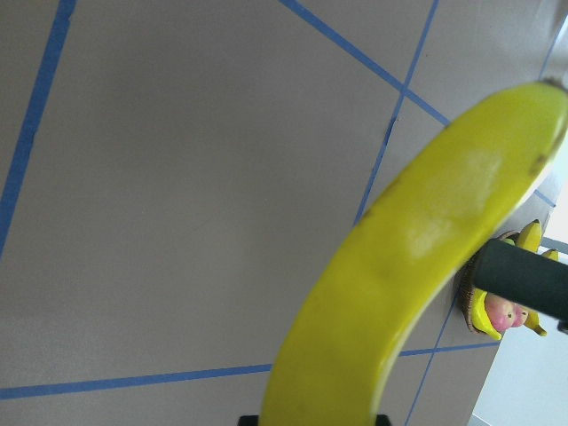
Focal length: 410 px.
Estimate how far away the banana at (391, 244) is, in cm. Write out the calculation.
Physical span ~ 3.1 cm
Edges: (359, 222), (446, 281)
Span in pixels = sqrt((446 - 359)**2 + (281 - 222)**2) = 105 px
Distance = focal length * physical span / span in pixels = 410 * 3.1 / 105 = 12.1 cm
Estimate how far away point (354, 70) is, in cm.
47.7
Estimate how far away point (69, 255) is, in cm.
33.3
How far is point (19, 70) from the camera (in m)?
0.277
